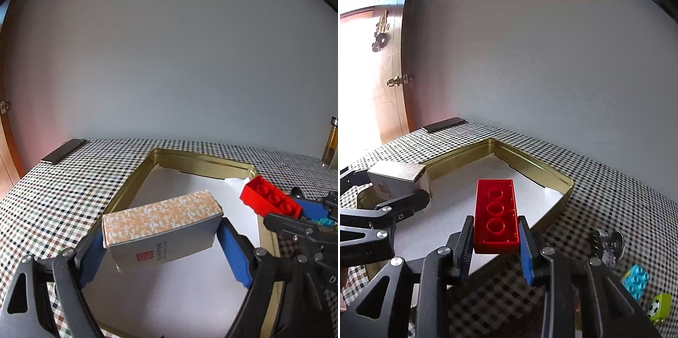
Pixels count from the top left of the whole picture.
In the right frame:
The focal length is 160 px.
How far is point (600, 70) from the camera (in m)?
0.260
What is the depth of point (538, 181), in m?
0.281
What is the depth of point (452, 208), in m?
0.232
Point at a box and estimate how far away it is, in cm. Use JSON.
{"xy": [399, 179], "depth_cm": 12.8}
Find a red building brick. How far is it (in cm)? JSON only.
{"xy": [496, 216], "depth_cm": 11.3}
